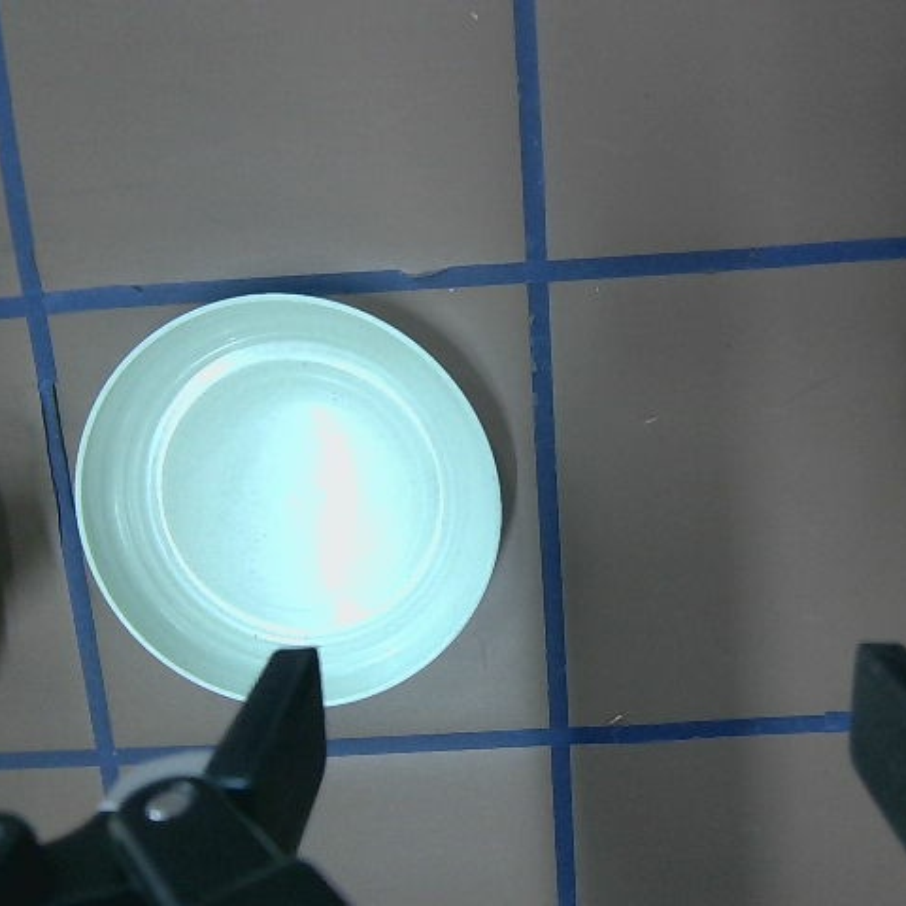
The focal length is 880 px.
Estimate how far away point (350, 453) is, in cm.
42.5
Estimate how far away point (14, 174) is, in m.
0.406
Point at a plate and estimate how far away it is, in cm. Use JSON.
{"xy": [287, 482], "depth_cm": 42.8}
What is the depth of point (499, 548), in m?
0.439
